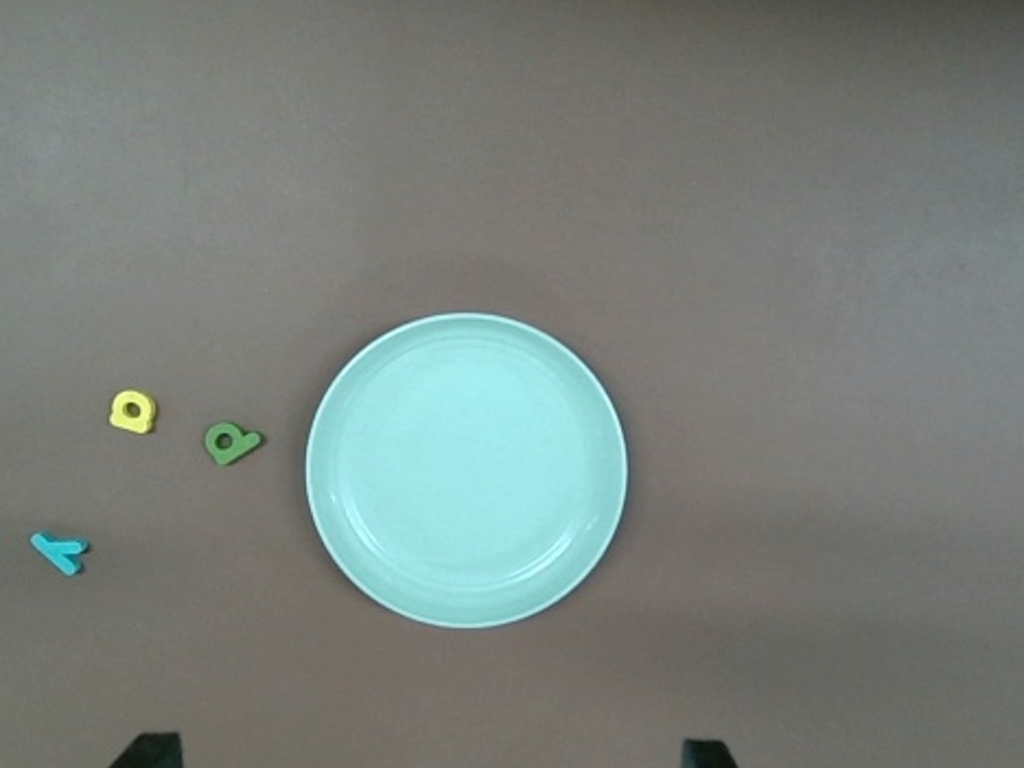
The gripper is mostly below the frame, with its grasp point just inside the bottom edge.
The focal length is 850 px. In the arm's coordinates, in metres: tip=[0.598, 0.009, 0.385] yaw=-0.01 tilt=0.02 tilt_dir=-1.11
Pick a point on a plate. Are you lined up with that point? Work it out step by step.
Plate: pixel (469, 445)
Going straight down, the gripper lands at: (468, 463)
Offset right in the image ≈ 0.001 m
Offset up in the image ≈ 0.012 m
Image right, in the arm's axes = (cos(yaw), sin(yaw)) = (cos(-0.01), sin(-0.01)) = (1.000, -0.010)
Image up, in the arm's axes = (-sin(yaw), cos(yaw)) = (0.010, 1.000)
Move = offset right × image right + offset up × image up = 0.001 × (1.000, -0.010) + 0.012 × (0.010, 1.000) = (0.001, 0.012) m
Target = tip + move = (0.598, 0.009) + (0.001, 0.012) = (0.599, 0.021) m
Distance to move = √(0.001² + 0.012²) = 0.012 m
Lined up (within 0.02 m)? 0.012 < 0.02, so yes
